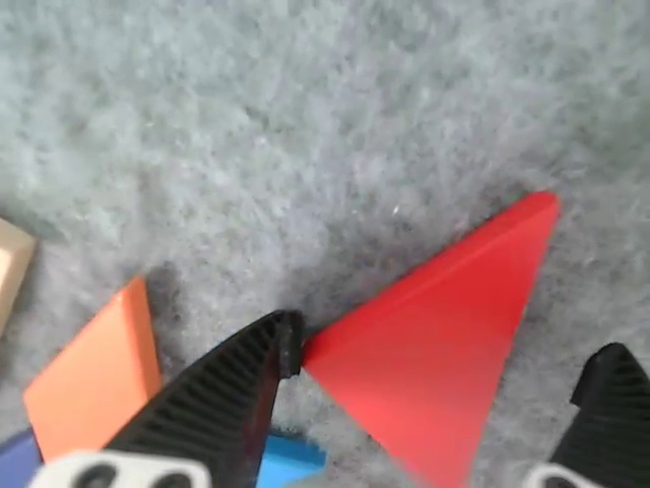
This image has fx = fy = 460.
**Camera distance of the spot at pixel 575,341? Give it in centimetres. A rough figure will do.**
Roughly 12 centimetres.

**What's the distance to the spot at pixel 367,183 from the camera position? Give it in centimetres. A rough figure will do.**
Roughly 10 centimetres.

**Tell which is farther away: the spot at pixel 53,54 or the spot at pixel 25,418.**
The spot at pixel 25,418.

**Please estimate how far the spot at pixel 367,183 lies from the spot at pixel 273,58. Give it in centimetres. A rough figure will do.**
Roughly 3 centimetres.

